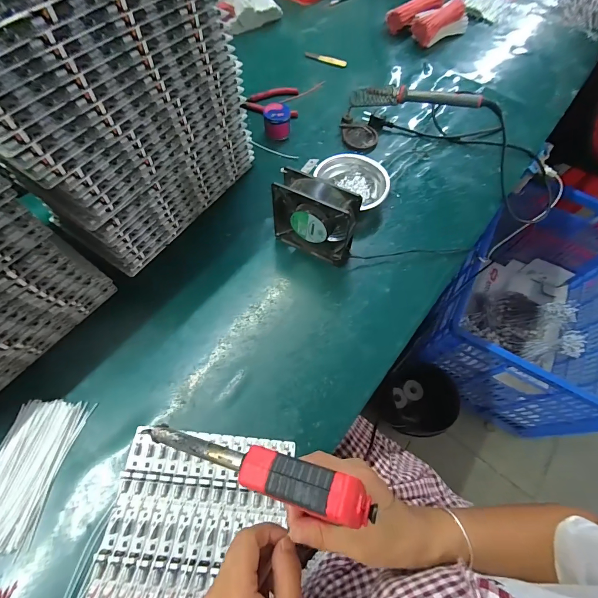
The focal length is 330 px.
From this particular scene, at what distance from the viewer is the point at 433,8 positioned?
78.4 cm

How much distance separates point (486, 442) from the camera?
1.09m

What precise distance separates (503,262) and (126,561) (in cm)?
142.5

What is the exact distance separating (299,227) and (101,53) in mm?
290

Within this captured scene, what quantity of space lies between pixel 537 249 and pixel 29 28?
147.7 centimetres

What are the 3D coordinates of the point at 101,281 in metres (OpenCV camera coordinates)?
(-0.274, -0.025, 0.460)

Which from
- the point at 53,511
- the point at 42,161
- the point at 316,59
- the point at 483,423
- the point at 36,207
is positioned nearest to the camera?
the point at 42,161

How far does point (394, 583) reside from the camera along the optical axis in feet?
0.87

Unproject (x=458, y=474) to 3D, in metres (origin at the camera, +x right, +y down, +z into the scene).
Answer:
(0.498, 0.548, 1.037)

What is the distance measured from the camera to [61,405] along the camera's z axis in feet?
1.37

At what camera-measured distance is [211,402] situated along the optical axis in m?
0.43

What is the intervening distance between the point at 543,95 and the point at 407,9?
371 mm

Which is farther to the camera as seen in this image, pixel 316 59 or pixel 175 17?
pixel 316 59

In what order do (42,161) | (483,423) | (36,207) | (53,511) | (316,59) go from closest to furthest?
(42,161), (53,511), (36,207), (316,59), (483,423)

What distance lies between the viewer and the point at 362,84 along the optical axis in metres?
0.72

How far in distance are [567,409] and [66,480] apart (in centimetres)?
108.8

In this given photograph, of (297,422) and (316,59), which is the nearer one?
(297,422)

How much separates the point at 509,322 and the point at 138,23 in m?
1.35

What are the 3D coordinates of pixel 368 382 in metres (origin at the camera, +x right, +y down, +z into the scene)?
(0.091, 0.109, 0.437)

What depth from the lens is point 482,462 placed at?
106.5cm

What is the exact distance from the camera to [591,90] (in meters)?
0.94

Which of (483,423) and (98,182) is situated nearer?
(98,182)

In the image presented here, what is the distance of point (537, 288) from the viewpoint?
132.2 cm
